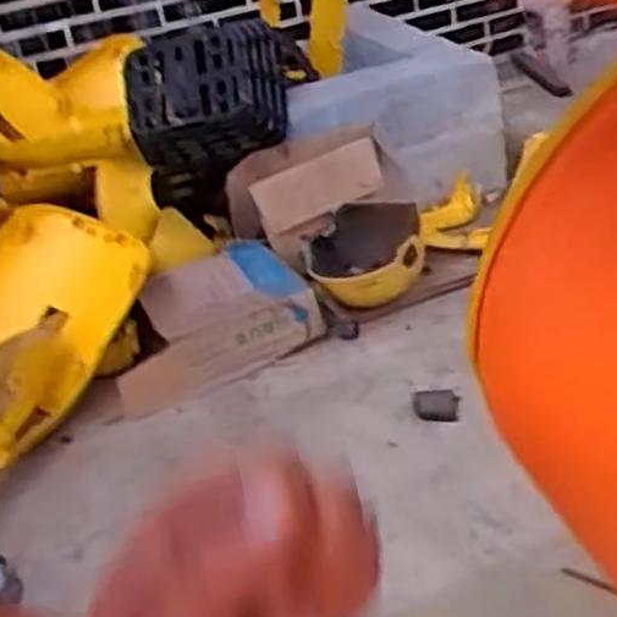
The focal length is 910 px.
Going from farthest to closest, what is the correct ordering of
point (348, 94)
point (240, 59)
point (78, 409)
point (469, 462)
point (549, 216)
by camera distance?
point (348, 94) → point (240, 59) → point (78, 409) → point (469, 462) → point (549, 216)

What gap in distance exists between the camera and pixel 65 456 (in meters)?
1.55

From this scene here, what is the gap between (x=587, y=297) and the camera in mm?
207

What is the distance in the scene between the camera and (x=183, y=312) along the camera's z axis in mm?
1736

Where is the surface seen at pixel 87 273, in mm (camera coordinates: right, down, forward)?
(-406, -67, 1701)

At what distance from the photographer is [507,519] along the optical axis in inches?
49.32

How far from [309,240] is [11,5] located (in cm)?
101.5

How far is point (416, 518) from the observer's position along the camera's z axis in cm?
128.7

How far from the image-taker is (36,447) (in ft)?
5.10

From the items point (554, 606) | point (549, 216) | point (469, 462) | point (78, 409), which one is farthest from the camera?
point (78, 409)

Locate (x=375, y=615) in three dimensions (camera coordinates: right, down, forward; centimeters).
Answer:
(8.5, 37.9, 115.1)

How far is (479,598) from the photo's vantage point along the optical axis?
116.3cm

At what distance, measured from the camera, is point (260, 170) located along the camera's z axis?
179.0 cm

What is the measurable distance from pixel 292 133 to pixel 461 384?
708 millimetres

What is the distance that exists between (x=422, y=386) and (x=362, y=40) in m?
0.91

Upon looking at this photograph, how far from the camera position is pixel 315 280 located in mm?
1749

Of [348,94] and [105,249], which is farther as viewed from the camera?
[348,94]

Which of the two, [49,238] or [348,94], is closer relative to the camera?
[49,238]

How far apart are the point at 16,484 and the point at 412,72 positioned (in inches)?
44.58

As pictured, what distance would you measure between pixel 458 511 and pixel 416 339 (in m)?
0.46

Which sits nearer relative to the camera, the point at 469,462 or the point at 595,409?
the point at 595,409

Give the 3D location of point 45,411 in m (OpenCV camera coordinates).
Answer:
(-0.442, 0.171, 1.583)

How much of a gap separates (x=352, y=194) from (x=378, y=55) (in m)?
0.43
